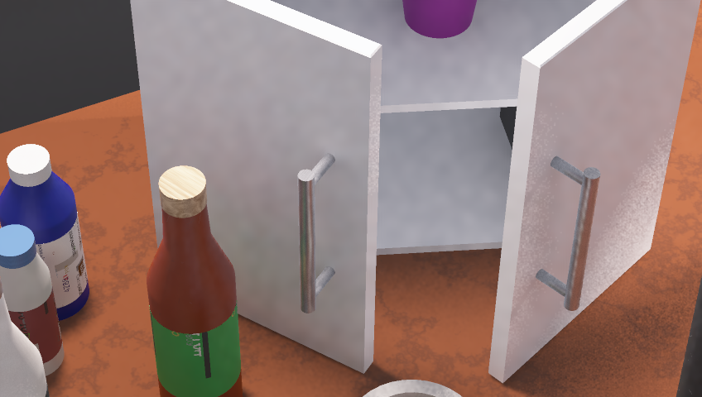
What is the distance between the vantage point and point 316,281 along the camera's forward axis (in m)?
1.206

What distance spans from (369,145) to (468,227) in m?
0.287

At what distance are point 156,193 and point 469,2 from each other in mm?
272

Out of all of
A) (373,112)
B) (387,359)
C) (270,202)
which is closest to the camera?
(373,112)

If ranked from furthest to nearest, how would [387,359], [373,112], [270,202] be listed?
[387,359], [270,202], [373,112]

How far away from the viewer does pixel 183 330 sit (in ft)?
3.806

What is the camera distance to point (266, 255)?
1.249m

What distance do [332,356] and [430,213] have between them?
0.538 ft

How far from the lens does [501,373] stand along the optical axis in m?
1.270

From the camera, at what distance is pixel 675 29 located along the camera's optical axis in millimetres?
1176

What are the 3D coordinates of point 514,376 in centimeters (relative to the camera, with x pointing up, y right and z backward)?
(-13.3, 12.2, -128.4)

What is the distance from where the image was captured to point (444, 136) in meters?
1.448

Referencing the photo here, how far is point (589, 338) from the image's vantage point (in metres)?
1.309

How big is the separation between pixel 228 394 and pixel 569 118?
1.040ft

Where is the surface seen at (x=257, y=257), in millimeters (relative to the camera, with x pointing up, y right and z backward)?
(-43, -68, -1256)

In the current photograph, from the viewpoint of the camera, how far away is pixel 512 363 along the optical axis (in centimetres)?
127.0

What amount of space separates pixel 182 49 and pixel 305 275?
17.5 cm

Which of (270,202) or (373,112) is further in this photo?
(270,202)

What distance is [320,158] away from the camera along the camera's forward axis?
1142mm

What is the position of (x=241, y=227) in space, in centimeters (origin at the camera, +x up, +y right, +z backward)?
(-2.1, -7.9, -124.3)

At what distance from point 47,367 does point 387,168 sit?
0.329 meters

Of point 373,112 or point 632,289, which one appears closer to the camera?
point 373,112
